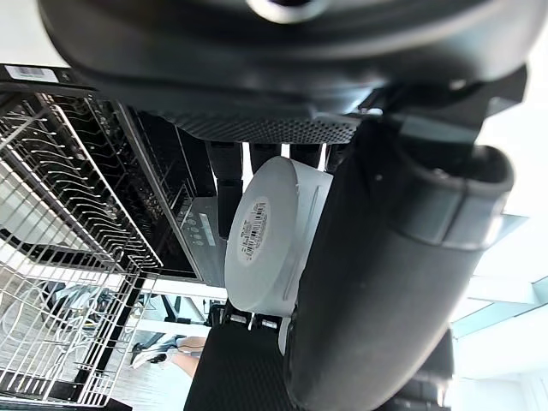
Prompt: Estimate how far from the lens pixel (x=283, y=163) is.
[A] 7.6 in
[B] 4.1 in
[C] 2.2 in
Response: [B] 4.1 in

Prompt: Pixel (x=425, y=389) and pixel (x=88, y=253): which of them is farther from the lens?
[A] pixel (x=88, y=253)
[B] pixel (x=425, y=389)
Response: [A] pixel (x=88, y=253)

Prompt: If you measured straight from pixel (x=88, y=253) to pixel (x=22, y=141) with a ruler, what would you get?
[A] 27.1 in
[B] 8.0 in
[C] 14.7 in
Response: [C] 14.7 in

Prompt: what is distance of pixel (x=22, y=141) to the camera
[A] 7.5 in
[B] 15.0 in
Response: [B] 15.0 in

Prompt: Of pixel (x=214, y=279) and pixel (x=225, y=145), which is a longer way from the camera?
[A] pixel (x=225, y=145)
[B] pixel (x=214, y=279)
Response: [B] pixel (x=214, y=279)

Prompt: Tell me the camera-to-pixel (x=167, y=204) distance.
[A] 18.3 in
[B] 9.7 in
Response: [A] 18.3 in

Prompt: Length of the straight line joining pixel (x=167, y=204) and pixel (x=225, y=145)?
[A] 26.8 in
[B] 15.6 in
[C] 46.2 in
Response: [B] 15.6 in

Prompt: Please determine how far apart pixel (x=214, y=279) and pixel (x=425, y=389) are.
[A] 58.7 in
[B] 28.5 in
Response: [B] 28.5 in

